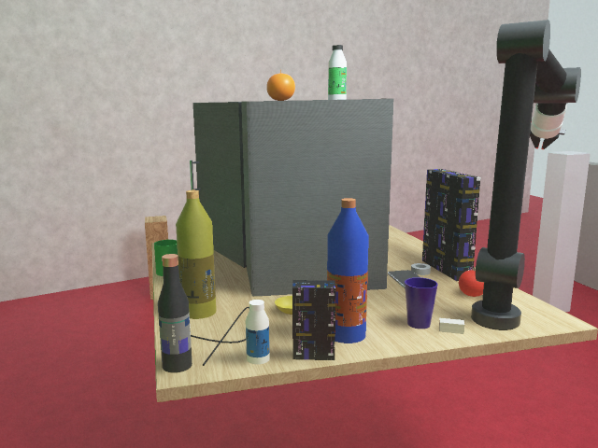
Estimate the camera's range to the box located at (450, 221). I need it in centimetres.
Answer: About 150.4 centimetres.
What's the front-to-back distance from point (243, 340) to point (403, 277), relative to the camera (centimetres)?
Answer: About 38.7 centimetres.
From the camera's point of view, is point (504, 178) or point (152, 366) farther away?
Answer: Point (152, 366).
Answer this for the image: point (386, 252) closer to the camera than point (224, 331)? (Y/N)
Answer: N.
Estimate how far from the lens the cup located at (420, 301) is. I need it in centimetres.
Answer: About 116.4 centimetres.
